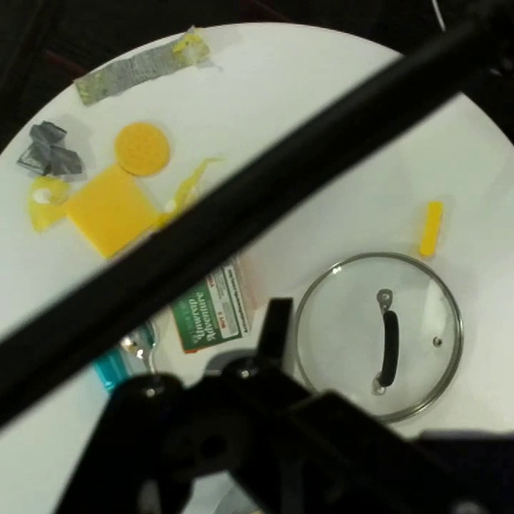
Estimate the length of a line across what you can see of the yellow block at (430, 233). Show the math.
Real size ≈ 5.5 cm
Edges: (425, 257), (437, 201)
Size in the image = √((437 - 425)² + (257 - 201)²) = 57 px
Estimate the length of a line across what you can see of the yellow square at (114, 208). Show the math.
Real size ≈ 6.4 cm
Edges: (82, 232), (140, 189)
Size in the image = √((140 - 82)² + (232 - 189)²) = 72 px
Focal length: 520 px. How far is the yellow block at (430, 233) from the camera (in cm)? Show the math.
Depth = focal length × real size / size in the image = 520 × 5.5 / 57 = 50.2 cm
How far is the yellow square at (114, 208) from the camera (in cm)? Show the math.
Depth = focal length × real size / size in the image = 520 × 6.4 / 72 = 46.2 cm
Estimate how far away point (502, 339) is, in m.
0.532
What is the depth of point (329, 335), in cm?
51.0
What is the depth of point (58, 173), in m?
0.463
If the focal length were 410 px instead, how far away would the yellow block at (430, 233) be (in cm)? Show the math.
Depth = focal length × real size / size in the image = 410 × 5.5 / 57 = 39.6 cm
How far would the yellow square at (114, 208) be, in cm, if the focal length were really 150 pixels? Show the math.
Depth = focal length × real size / size in the image = 150 × 6.4 / 72 = 13.3 cm
